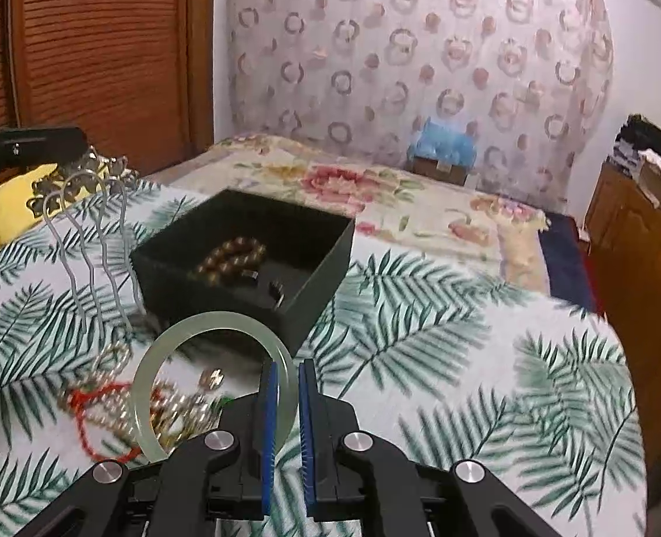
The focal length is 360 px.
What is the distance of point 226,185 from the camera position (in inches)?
43.42

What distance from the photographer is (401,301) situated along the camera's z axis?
0.302 metres

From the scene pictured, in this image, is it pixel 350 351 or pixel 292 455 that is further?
pixel 350 351

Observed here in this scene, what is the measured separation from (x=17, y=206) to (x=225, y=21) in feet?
6.607

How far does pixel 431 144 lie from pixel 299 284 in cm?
184.3

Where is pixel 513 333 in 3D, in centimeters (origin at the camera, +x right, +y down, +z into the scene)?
(16.0, 5.4, 27.9)

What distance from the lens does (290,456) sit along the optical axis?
0.595ft

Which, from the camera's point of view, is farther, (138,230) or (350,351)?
(138,230)

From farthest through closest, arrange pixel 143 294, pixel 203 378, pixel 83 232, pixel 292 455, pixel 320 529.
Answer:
pixel 83 232 > pixel 143 294 > pixel 203 378 > pixel 292 455 > pixel 320 529

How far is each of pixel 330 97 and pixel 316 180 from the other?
103.0 centimetres

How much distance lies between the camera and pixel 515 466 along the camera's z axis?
0.593 feet

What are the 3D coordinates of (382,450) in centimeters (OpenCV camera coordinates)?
(1.3, 4.2, 7.6)

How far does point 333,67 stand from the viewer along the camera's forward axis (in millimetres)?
1880

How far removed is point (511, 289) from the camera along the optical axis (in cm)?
32.4

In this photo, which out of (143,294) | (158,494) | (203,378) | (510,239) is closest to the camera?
(158,494)

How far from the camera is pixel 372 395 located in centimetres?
22.2

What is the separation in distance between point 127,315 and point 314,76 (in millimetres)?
2064

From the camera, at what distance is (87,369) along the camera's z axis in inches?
8.07

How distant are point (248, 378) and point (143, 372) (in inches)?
4.01

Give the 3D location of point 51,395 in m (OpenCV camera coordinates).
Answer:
(-0.189, 0.087, 0.180)

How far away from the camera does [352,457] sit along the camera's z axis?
0.243 feet

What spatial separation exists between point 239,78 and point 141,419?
2394mm

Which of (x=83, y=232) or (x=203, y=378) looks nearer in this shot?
(x=203, y=378)
